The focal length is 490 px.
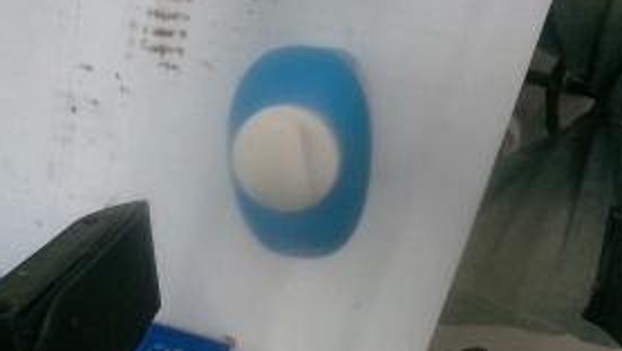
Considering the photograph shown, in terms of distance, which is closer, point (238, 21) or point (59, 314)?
point (59, 314)

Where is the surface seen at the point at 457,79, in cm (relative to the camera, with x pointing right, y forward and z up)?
(9.6, 31.7, 6.3)

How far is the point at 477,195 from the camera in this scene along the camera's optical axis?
33.1cm

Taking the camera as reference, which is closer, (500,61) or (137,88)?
(500,61)

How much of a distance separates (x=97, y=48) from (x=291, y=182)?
0.842ft

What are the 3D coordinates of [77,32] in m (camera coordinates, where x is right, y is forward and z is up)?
(-0.160, 0.338, 0.098)

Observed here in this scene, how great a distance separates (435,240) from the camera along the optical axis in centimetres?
34.1

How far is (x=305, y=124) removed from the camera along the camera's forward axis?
143 mm

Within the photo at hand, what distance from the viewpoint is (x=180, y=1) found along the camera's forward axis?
32.6 cm

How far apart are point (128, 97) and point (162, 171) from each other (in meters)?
0.056

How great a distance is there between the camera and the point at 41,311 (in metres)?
0.064

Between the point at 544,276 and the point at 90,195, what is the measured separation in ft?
1.310

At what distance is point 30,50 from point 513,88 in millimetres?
331

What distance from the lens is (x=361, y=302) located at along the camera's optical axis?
0.357m

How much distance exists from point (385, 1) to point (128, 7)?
0.171 metres

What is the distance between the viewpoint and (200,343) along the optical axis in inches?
14.35

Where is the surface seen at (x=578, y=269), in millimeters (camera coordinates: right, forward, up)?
(247, 436, -87)

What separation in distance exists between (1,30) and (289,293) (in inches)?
10.85

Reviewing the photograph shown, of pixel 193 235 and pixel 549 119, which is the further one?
pixel 549 119

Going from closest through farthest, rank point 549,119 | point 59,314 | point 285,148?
1. point 59,314
2. point 285,148
3. point 549,119

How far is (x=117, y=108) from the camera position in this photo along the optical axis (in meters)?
0.346

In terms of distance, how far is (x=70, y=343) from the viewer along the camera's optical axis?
0.228 feet

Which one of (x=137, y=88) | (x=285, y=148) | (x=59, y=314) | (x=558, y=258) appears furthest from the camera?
(x=558, y=258)
